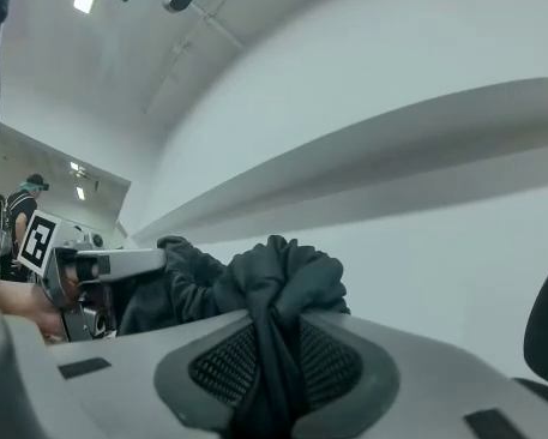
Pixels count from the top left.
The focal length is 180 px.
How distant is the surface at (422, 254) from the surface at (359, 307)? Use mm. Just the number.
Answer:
175
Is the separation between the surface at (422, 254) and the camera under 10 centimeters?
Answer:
no
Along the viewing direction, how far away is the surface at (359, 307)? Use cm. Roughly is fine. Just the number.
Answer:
35
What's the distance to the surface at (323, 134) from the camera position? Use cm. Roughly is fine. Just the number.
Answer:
36
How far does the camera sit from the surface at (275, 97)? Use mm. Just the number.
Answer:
564
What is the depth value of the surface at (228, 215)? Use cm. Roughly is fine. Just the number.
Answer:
78
